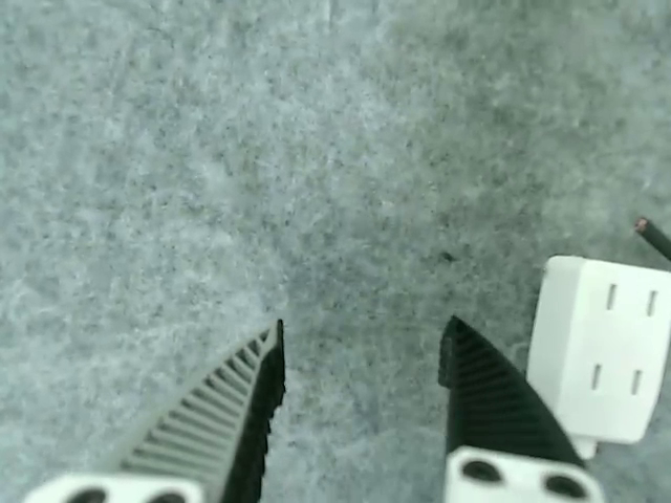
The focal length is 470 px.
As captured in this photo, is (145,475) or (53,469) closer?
(145,475)

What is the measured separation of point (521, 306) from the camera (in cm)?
14.4

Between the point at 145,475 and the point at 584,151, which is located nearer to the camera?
the point at 145,475

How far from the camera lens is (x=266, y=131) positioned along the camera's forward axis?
0.13 m

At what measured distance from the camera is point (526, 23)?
0.438 ft

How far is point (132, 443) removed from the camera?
0.08m

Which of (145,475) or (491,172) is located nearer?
(145,475)

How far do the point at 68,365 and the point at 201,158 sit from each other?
0.07 meters

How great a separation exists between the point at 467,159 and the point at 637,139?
0.05m

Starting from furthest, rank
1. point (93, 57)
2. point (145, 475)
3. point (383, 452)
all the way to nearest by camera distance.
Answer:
point (383, 452) > point (93, 57) > point (145, 475)

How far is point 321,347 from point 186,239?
0.164 ft

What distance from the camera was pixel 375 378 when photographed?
143 mm

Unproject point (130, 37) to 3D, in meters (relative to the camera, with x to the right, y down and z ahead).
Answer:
(-0.053, -0.056, 0.124)

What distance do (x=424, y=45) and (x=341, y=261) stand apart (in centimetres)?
6.4

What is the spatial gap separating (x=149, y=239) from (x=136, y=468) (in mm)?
71

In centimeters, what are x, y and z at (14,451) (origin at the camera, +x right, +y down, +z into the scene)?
(-9.2, 5.7, 13.5)

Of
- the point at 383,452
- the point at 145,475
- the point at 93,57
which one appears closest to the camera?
the point at 145,475

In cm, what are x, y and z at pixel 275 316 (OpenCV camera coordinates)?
(-1.7, 1.9, 13.8)

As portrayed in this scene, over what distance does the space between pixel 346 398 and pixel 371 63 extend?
0.319 feet

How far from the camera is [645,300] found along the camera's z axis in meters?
0.13

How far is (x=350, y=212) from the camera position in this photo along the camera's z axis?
0.446 ft

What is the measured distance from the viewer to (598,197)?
0.14 meters

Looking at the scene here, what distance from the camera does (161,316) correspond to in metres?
0.14
